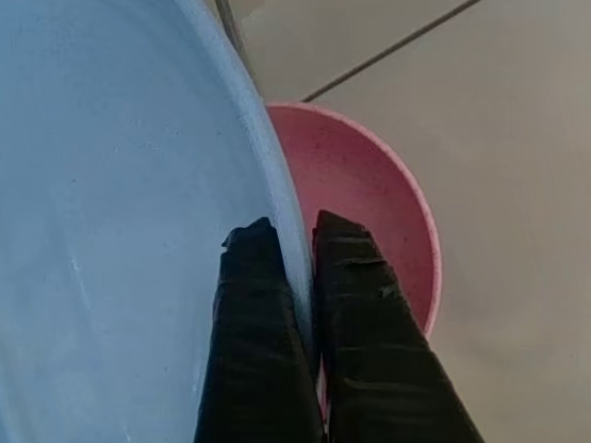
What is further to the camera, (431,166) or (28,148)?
(431,166)

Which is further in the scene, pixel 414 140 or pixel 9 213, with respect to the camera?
pixel 414 140

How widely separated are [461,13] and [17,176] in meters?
0.245

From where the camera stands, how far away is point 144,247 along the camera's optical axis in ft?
0.540

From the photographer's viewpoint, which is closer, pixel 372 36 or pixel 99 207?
pixel 99 207

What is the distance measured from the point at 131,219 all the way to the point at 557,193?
0.233 m

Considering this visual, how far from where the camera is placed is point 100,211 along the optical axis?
0.170 m

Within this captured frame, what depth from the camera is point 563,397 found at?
1.137 feet

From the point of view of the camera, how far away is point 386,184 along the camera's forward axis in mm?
230

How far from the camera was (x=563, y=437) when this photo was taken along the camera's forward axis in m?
0.349

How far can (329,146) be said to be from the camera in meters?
0.236

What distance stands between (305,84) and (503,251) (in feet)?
0.498

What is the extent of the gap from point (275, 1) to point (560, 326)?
0.245 meters

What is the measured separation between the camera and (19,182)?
0.183m

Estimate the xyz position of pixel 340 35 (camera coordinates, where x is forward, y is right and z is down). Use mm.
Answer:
(399, 23, -103)

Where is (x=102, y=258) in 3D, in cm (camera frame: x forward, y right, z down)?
(17.2, -4.9, 0.9)

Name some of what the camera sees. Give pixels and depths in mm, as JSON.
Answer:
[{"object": "blue plate", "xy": [34, 253], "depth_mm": 183}]

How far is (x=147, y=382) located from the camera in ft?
0.546
